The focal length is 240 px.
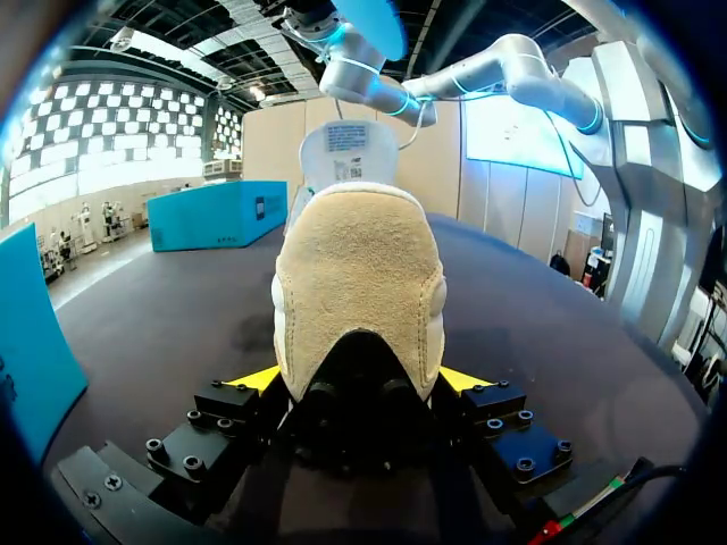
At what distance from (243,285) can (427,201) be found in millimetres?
2147

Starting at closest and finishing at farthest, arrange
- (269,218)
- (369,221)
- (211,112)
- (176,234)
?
(369,221)
(176,234)
(269,218)
(211,112)

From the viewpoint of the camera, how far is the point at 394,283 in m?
0.07

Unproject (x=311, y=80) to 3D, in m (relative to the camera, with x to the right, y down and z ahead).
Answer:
(-1.284, -5.105, 4.524)

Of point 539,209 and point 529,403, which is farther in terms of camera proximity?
point 539,209

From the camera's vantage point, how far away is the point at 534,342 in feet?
0.58

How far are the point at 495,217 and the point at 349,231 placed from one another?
259.6 cm

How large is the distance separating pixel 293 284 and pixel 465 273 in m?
0.33

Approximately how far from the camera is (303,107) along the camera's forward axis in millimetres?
2033

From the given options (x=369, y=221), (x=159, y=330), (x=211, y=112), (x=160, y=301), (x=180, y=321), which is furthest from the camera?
(x=211, y=112)

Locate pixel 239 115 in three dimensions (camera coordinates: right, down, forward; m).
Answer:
(-3.618, -4.812, 5.197)

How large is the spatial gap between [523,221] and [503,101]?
1300mm

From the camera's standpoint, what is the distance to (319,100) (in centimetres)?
197.6

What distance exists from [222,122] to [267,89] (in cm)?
156.2

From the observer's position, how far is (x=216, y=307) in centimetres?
23.2

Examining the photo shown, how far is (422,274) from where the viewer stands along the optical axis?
6.7cm

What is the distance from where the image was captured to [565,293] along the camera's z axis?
10.83 inches

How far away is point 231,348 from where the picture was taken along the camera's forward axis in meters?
0.17

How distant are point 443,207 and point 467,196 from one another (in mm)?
262

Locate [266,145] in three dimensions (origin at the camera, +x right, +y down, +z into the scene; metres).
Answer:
(-1.076, -1.494, 2.265)

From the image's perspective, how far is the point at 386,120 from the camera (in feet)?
6.33

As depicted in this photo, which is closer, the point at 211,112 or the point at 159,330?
the point at 159,330

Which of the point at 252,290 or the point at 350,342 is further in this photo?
the point at 252,290
